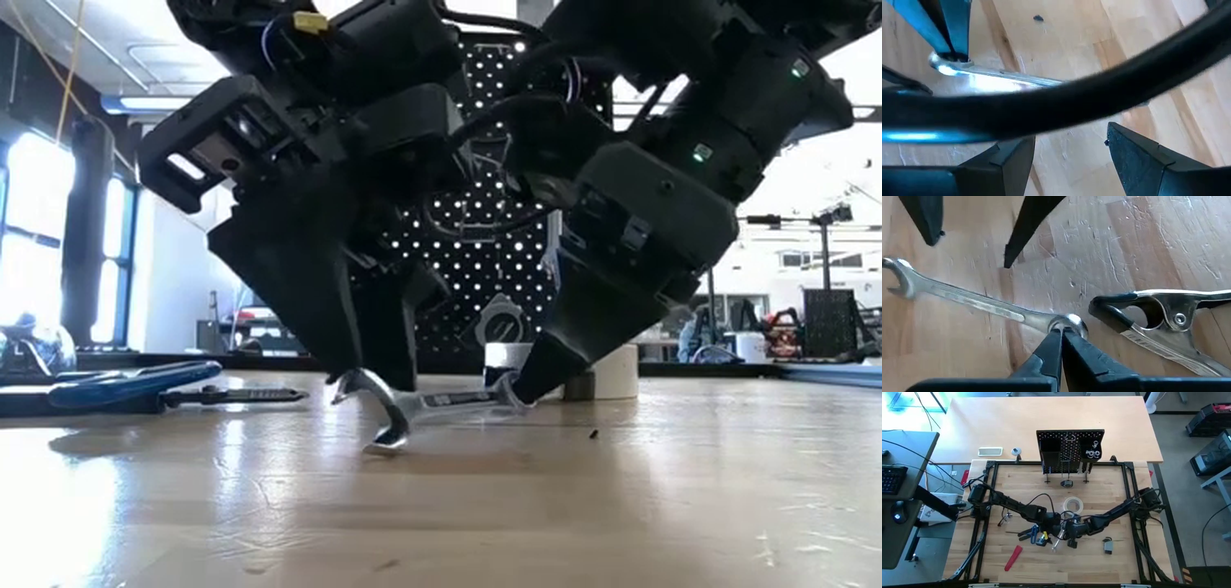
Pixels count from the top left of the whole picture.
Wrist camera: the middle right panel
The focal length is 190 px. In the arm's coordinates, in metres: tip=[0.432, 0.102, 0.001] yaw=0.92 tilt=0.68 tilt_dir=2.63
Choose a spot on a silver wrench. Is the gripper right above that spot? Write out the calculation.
Silver wrench: pixel (975, 302)
Going straight down, the gripper lands at: (1062, 339)
Error right in the picture ≈ -0.058 m
Error up in the picture ≈ 0.025 m
Picture right, in the arm's axes = (cos(yaw), sin(yaw)) = (cos(0.92), sin(0.92)) = (0.606, 0.796)
Picture up, in the arm's axes = (-sin(yaw), cos(yaw)) = (-0.796, 0.606)
Move = error right × picture right + error up × picture up = -0.058 × (0.606, 0.796) + 0.025 × (-0.796, 0.606) = (-0.055, -0.031) m
Target = tip + move = (0.432, 0.102) + (-0.055, -0.031) = (0.377, 0.071) m
Distance to move = √((-0.055)² + (-0.031)²) = 0.063 m
Lined up (within 0.02 m)? 0.063 ≥ 0.02, so no
